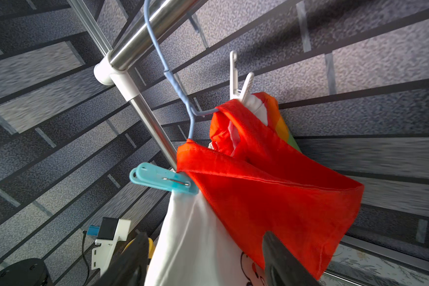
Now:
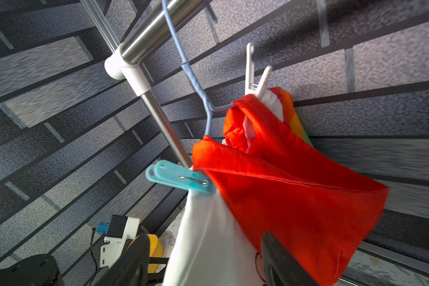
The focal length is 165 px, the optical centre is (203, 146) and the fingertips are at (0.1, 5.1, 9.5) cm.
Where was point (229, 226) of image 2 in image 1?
[211, 225]
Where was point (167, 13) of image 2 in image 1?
[149, 25]
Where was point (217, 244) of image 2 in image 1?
[199, 243]
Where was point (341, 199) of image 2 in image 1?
[318, 197]
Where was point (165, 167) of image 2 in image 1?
[147, 169]
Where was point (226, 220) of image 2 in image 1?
[209, 219]
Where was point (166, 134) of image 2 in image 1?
[156, 137]
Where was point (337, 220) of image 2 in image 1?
[318, 215]
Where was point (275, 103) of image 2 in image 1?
[259, 107]
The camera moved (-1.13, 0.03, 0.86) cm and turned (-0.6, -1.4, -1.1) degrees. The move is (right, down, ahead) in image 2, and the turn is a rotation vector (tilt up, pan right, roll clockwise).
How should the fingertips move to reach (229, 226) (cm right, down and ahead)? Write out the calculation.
In image 1: (211, 225)
Lens distortion: small
Without the rotation = (211, 225) rotated by (0.6, 1.4, 1.1) degrees = (213, 223)
Disparity in x = 213 − 229 = -16 px
Pixels from centre = 213 − 203 = 10 px
Depth = (focal length × move right − pixels from centre × move ahead) / disparity = (165 × (-1.13) − 10 × 0.86) / (-16) = (-186.45 − 8.6) / (-16) = -195.05 / (-16) = 12.2 cm
Right of the camera ≈ 1.9 cm
Down from the camera ≈ 5.5 cm
From the fingertips = (right, down, depth) − fingertips = (1.9, 5.5, 12.2) − (0.1, 5.1, 9.5) = (1.8, 0.4, 2.7) cm
Would the fingertips close on that exact spot? no
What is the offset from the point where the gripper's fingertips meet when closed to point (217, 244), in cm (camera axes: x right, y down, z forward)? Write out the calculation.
In image 1: (199, 243)
Lens distortion: small
Without the rotation = (199, 243) rotated by (0.6, 1.4, 1.1) degrees = (201, 241)
Disparity in x = 201 − 217 = -16 px
Pixels from centre = 201 − 203 = -2 px
Depth = (focal length × move right − pixels from centre × move ahead) / disparity = (165 × (-1.13) − (-2) × 0.86) / (-16) = (-186.45 − (-1.72)) / (-16) = -184.73 / (-16) = 11.5 cm
Right of the camera ≈ 1.0 cm
Down from the camera ≈ 6.3 cm
From the fingertips = (right, down, depth) − fingertips = (1.0, 6.3, 11.5) − (0.1, 5.1, 9.5) = (0.9, 1.2, 2.0) cm
Would the fingertips close on that exact spot? no
